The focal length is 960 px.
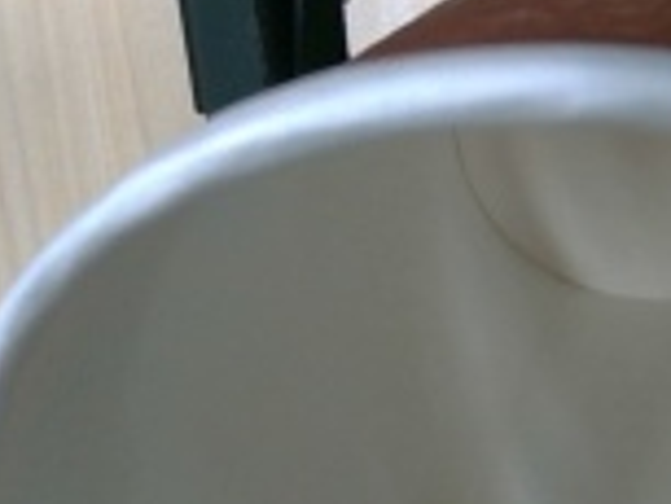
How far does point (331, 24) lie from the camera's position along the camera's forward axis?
0.10 metres

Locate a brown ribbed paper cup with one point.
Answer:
(668, 457)

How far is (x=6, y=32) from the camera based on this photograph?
26.5 cm

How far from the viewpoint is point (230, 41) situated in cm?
8.6

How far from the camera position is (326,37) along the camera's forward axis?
95 millimetres

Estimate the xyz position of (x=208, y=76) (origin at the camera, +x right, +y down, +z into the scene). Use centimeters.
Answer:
(-1.1, -1.5, 8.9)

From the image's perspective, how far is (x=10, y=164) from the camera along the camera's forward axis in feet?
0.86

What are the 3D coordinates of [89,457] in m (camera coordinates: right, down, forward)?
(-0.019, 0.016, 0.075)

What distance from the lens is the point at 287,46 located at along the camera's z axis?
0.292ft

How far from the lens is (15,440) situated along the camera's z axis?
0.219ft

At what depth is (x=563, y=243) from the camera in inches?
6.96
